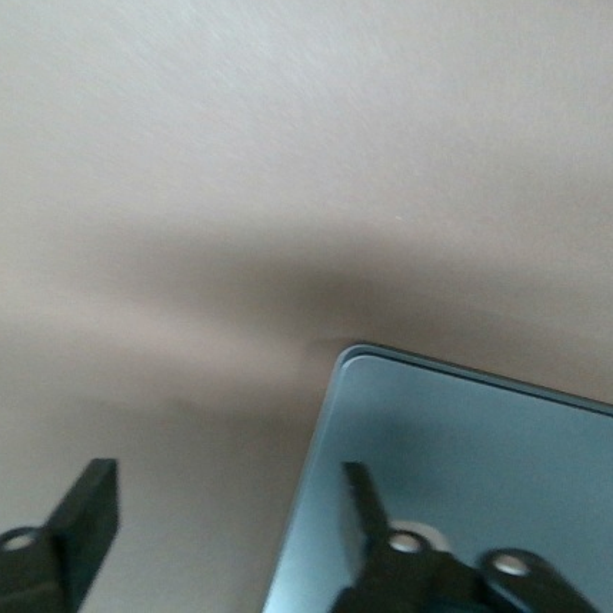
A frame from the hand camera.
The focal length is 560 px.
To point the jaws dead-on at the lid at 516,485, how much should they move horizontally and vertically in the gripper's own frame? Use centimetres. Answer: Right: 11 centimetres; down: 3 centimetres
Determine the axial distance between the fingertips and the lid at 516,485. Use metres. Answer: 0.06 metres
